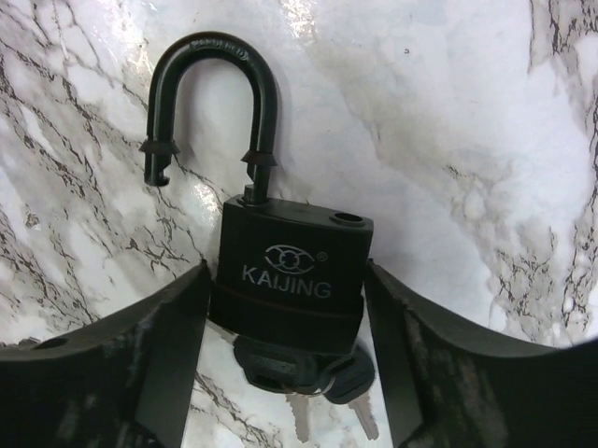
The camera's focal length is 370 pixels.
The key at pixel (297, 401) is located 0.07 m from the end effector's fingertips.
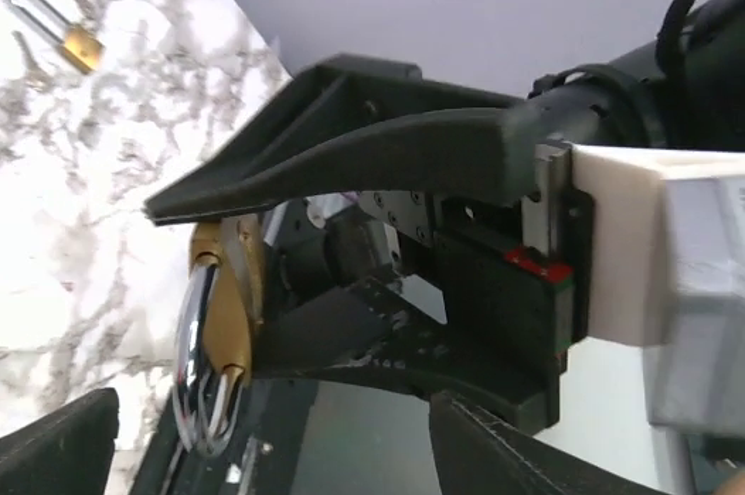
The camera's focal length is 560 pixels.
The small brass padlock at pixel (72, 41) is located 0.40 m from the end effector's fingertips.
